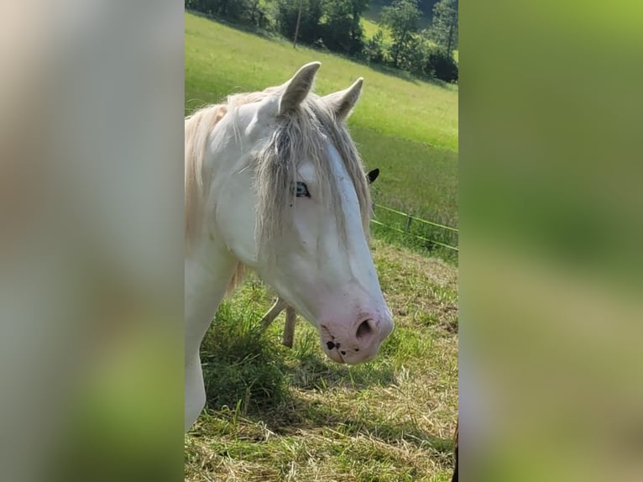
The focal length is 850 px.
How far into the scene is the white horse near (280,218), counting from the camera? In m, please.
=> Roughly 1.82 m
